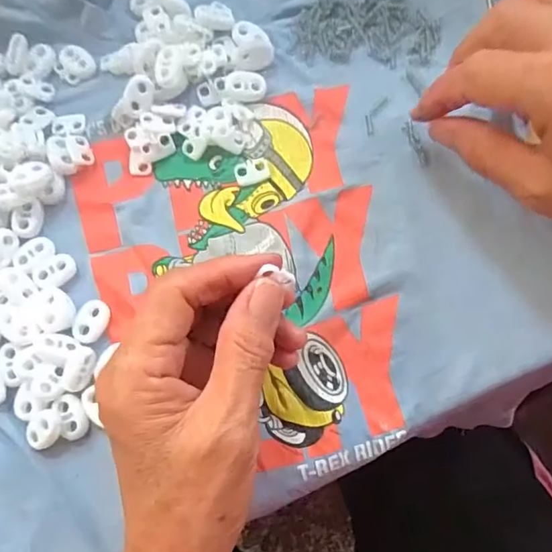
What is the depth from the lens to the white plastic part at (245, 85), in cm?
28.7
